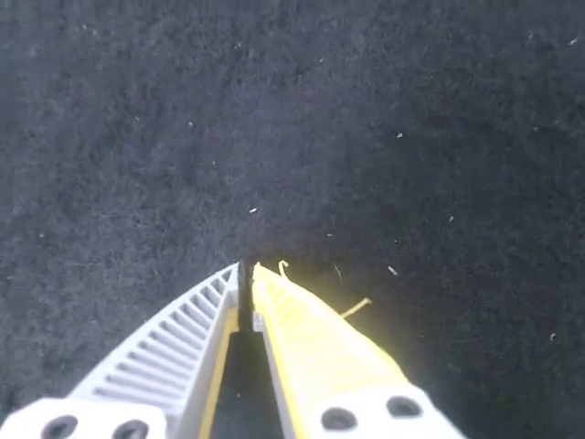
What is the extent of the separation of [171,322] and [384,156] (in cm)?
8.4

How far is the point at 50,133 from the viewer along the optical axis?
131 millimetres

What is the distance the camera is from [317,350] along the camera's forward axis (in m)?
0.09

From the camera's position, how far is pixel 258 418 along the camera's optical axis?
130mm

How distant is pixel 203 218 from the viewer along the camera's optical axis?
13.3 centimetres

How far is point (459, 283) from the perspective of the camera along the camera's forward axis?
0.445ft

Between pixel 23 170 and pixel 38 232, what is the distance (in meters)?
0.02

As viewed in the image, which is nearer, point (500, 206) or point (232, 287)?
point (232, 287)

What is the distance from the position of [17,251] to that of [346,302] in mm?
104

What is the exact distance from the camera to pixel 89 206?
0.13 m

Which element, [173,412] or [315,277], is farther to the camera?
[315,277]

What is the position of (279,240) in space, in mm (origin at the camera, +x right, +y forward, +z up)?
(-1, 134, -8)

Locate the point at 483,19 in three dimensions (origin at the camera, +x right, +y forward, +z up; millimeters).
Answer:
(68, 141, 66)

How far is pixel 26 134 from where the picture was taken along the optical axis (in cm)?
13.0

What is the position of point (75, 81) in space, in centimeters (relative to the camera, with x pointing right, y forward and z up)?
(-6.5, 13.2, 4.2)

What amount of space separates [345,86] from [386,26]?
0.02 m

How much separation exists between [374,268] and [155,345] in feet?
0.24

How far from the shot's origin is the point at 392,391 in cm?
7.7

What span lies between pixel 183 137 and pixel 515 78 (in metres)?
0.11

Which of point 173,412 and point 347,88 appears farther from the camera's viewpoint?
point 347,88

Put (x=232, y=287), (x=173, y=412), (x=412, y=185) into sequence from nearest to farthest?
1. (x=173, y=412)
2. (x=232, y=287)
3. (x=412, y=185)

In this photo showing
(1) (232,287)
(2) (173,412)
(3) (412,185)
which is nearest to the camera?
(2) (173,412)

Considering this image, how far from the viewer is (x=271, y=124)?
136 millimetres
